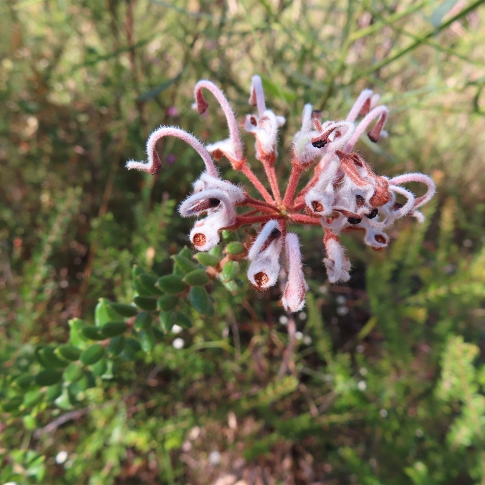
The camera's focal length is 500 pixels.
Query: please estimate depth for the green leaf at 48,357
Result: About 8.9 cm
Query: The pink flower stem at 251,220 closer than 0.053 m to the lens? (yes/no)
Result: No
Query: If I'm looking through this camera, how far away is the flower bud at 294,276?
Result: About 7.2 cm
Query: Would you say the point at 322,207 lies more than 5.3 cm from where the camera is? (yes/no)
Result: Yes
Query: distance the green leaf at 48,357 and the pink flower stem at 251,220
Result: About 4.5 cm
